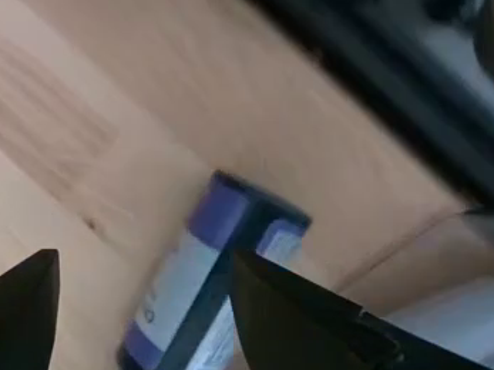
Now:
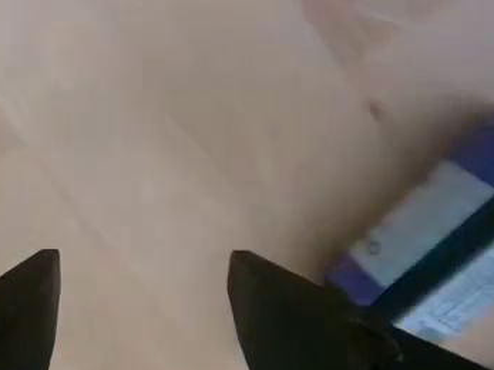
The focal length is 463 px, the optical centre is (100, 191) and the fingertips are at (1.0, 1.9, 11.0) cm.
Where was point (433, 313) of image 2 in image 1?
[202, 363]
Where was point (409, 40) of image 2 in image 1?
[100, 171]
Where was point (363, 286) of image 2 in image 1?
[150, 354]
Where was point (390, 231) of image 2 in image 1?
[159, 298]
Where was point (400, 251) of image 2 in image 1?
[169, 313]
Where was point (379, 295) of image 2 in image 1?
[161, 359]
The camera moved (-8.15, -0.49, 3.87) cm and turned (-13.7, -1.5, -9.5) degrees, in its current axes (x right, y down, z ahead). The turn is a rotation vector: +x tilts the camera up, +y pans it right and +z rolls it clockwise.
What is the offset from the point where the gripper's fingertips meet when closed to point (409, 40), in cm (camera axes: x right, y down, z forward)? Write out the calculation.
Same point in image 1: (100, 171)
Lens distortion: small
Corrected for the turn = (100, 171) rotated by (13.7, 1.5, 9.5) degrees = (125, 59)
Disparity in x = 125 - 409 = -284 px
Pixels from centre = 125 - 100 = 25 px
Depth = (focal length * move right - pixels from centre * move ahead) / disparity = (463 * (-8.15) - 25 * 3.87) / (-284) = (-3773.45 - 96.75) / (-284) = -3870.2 / (-284) = 13.6 cm
Right of the camera = (x - centre x) * depth / focal length = (409 - 100) * 13.6 / 463 = 9.1 cm
Down from the camera = (y - centre y) * depth / focal length = (40 - 191) * 13.6 / 463 = -4.4 cm
From the fingertips = (right, down, depth) - fingertips = (9.1, -4.4, 13.6) - (1.0, 1.9, 11.0) = (8.1, -6.3, 2.6) cm
Between the fingers? no
